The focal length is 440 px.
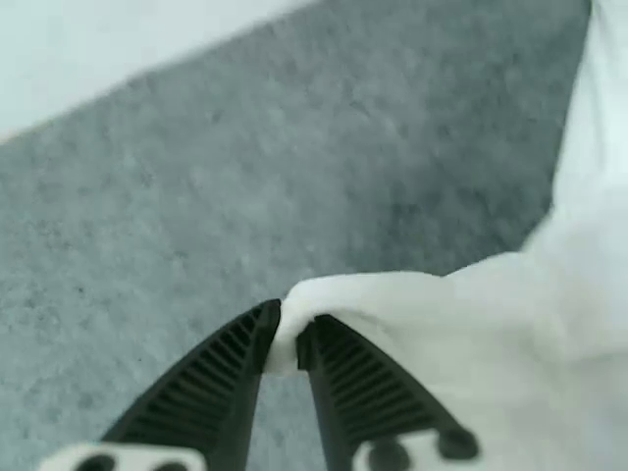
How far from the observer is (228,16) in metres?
0.270

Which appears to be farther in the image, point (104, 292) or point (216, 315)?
point (104, 292)

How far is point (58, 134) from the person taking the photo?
0.298 meters

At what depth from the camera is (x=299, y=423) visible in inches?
8.03

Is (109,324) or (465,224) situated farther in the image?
(109,324)

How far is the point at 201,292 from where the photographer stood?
23.5 centimetres

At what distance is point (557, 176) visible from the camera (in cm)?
19.6

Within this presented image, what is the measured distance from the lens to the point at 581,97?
0.199m

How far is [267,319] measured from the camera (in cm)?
12.1

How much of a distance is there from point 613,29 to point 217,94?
0.204 metres

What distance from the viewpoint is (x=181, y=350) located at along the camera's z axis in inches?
9.07

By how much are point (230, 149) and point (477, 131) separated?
0.132m

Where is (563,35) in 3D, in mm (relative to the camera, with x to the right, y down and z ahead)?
(120, -96, 212)

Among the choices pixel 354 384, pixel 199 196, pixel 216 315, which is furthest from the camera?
pixel 199 196

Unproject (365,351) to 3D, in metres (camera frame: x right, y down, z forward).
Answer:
(0.013, 0.028, 0.106)

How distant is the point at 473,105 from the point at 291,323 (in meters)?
0.151

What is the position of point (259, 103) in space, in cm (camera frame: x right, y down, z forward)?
(-3.0, -7.7, 25.5)

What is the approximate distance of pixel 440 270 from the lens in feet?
0.662

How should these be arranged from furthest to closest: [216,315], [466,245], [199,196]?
[199,196] → [216,315] → [466,245]

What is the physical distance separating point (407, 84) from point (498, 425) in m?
0.163

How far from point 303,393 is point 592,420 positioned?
11.4cm

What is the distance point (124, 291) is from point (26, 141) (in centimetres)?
14.4

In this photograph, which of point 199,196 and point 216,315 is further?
point 199,196
